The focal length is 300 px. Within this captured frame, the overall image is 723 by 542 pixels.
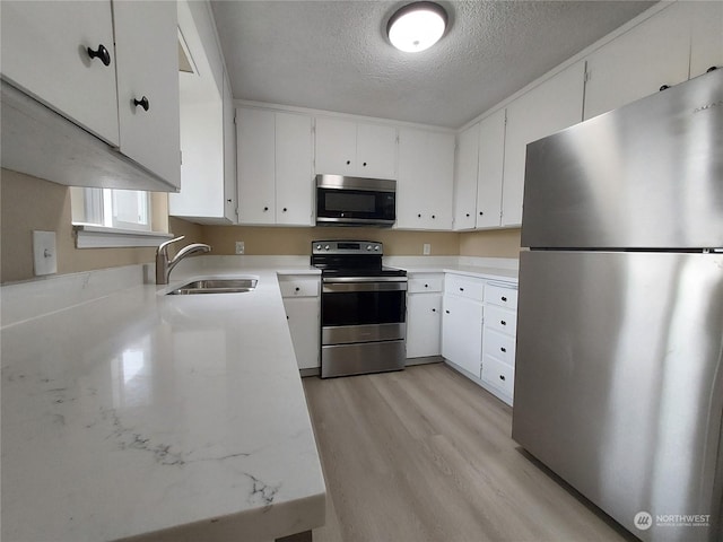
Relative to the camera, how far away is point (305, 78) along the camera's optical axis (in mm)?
2148

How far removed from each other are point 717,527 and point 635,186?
1096 millimetres

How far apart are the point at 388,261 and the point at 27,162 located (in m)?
2.76

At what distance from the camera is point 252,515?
0.79ft

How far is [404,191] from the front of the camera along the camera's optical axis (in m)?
2.92

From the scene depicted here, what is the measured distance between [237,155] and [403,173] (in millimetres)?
1493

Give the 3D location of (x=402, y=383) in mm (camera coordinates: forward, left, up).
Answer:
(2434, -334, -910)

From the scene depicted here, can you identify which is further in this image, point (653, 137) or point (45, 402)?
point (653, 137)

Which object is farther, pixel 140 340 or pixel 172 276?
pixel 172 276

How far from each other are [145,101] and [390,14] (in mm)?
1419

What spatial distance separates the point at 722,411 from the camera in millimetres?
892

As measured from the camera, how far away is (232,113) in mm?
2318

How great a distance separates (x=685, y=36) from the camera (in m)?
1.38

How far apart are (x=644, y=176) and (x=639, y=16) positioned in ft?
3.82

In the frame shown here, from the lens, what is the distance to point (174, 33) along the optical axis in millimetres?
919

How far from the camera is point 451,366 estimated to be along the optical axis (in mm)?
2789

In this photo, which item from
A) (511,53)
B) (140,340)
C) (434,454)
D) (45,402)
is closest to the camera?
(45,402)

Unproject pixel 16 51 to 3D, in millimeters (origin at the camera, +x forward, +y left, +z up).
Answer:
(364, 418, 266)

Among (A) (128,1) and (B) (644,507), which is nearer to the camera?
(A) (128,1)

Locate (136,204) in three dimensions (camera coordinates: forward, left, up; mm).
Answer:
(1621, 1215, 356)

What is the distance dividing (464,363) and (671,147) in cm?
195

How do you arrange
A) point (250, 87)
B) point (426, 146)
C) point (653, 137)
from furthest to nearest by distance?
point (426, 146) → point (250, 87) → point (653, 137)

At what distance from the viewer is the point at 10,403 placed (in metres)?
0.37
